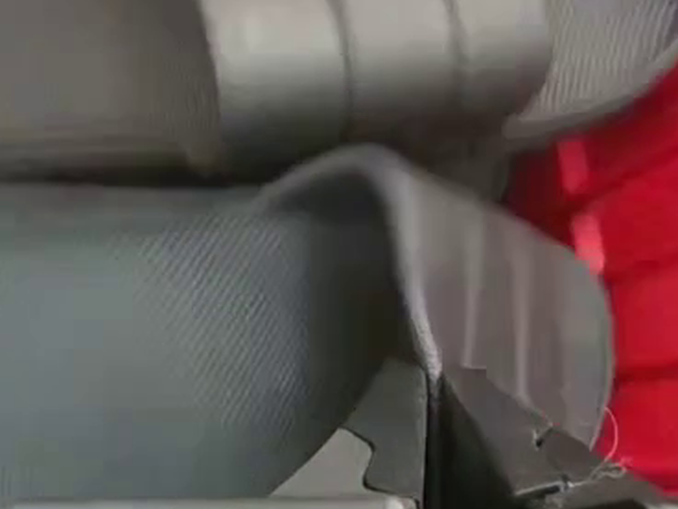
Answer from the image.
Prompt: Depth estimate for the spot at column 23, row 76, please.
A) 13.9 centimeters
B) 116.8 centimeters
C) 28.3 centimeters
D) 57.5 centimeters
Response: A

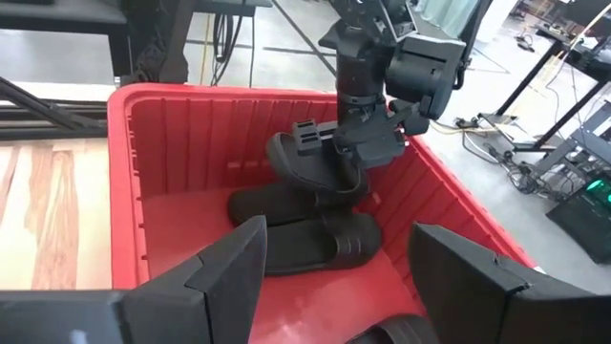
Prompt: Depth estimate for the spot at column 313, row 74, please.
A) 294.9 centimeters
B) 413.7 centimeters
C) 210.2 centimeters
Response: A

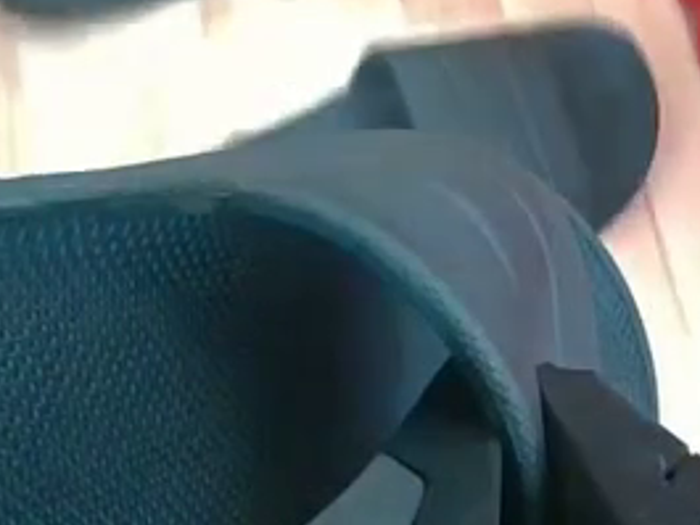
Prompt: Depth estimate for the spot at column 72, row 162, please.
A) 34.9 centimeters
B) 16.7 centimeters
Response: A

